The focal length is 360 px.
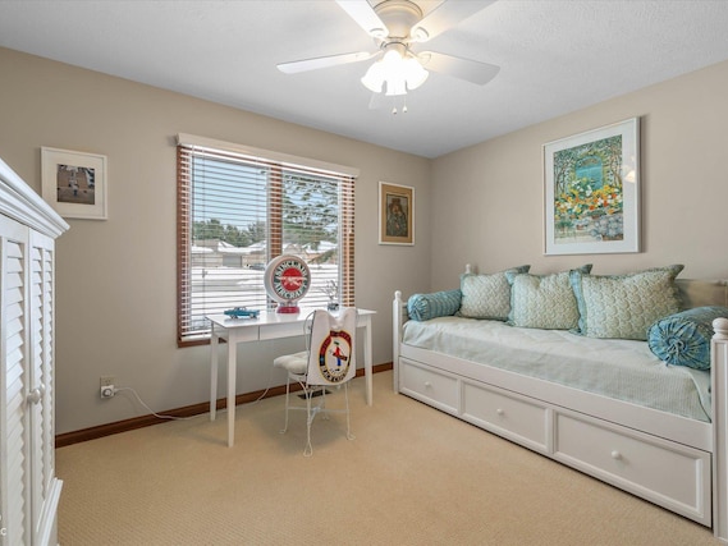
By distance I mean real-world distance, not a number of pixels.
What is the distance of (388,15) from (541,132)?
6.90 ft

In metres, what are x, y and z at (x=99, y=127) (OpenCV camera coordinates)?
(-1.72, -0.95, 2.28)

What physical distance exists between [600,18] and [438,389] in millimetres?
2459

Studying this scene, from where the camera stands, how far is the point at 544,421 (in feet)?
6.95

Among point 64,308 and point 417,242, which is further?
point 417,242

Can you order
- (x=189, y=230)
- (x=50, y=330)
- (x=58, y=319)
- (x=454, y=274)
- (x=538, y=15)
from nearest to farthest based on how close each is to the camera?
(x=50, y=330), (x=538, y=15), (x=58, y=319), (x=189, y=230), (x=454, y=274)

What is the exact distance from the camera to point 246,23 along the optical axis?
1847mm

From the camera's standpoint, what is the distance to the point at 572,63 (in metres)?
2.23

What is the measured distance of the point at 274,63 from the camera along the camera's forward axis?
2221 millimetres

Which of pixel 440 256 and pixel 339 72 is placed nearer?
pixel 339 72

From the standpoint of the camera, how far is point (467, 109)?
9.40ft

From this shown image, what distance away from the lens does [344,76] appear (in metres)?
2.37

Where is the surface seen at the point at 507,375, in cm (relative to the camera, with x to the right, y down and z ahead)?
(91, 65, 229)

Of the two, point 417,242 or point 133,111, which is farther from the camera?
point 417,242

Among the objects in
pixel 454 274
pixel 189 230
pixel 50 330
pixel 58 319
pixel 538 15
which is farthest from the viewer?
pixel 454 274

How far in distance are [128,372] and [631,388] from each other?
2979 millimetres

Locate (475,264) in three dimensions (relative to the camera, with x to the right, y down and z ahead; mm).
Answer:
(1150, -93, 3718)

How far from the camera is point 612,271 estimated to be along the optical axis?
2751 millimetres

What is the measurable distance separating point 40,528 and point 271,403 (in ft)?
6.13

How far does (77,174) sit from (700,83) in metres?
3.98

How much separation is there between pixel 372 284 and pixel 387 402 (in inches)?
48.3

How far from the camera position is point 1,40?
1.94 m

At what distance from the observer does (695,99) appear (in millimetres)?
2332
